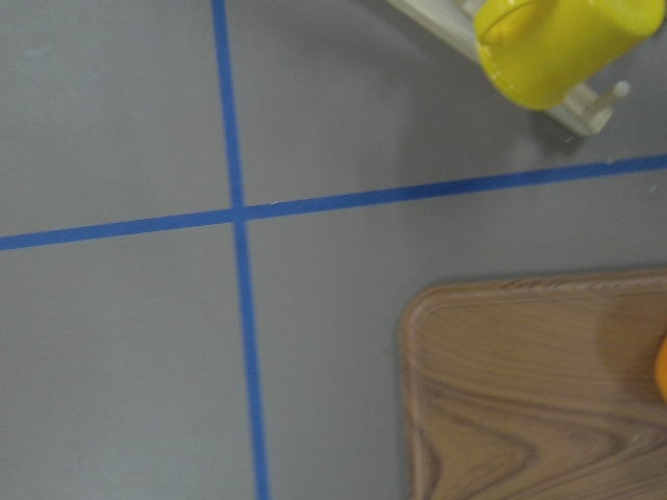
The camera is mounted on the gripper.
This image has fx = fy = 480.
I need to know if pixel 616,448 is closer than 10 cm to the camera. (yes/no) No
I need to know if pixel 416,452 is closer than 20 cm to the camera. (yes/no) No
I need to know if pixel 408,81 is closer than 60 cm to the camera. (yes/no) Yes
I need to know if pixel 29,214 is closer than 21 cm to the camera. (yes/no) No
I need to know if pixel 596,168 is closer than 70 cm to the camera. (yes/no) Yes
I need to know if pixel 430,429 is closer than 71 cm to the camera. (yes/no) Yes
